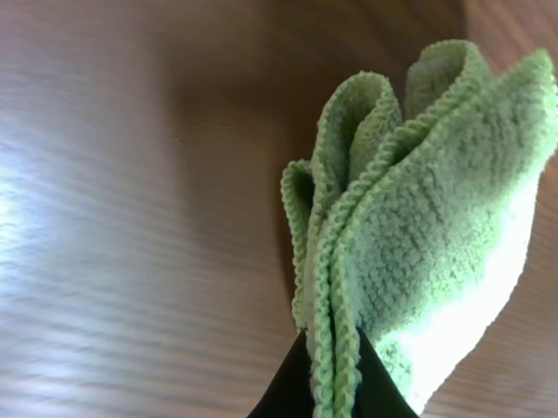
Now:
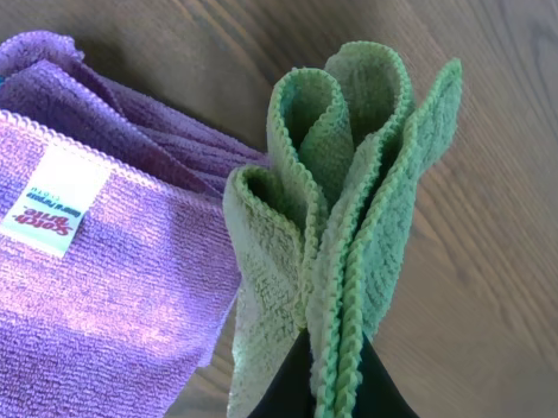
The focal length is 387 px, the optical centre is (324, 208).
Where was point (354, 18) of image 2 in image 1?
out of view
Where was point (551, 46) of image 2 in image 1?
out of view
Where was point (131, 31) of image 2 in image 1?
out of view
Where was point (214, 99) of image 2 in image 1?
out of view
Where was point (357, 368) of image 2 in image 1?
on the gripper
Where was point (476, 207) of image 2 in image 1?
out of view
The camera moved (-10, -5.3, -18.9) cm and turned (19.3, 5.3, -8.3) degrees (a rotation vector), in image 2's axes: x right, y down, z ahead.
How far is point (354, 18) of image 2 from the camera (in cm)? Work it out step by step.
Same point in image 1: out of view, so can't triangulate
Depth by eye ≈ 29.0 cm
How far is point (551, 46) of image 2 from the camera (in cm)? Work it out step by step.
Same point in image 1: out of view, so can't triangulate
Depth by eye ≈ 40.6 cm
